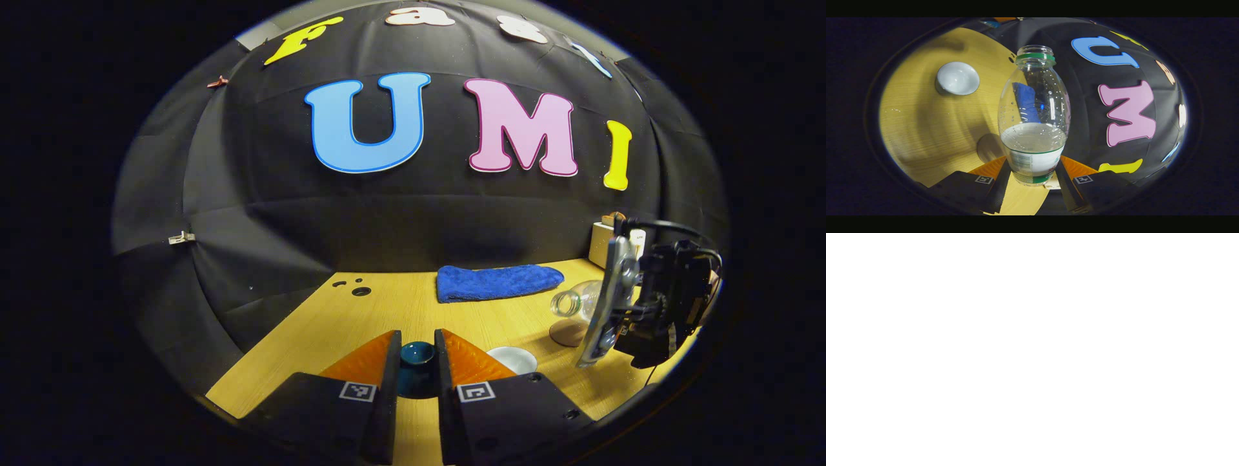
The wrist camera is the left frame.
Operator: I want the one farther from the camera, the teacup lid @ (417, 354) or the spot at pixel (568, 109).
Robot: spot at pixel (568, 109)
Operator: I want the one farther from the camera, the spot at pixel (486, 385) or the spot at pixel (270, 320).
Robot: spot at pixel (270, 320)
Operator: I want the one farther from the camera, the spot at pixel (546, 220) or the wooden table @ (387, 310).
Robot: spot at pixel (546, 220)
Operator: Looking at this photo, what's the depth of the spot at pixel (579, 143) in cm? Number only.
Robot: 43.5
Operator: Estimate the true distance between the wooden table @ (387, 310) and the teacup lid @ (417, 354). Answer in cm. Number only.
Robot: 35.8
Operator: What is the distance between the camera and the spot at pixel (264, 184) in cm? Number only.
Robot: 49.3
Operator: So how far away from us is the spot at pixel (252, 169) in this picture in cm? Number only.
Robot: 46.8
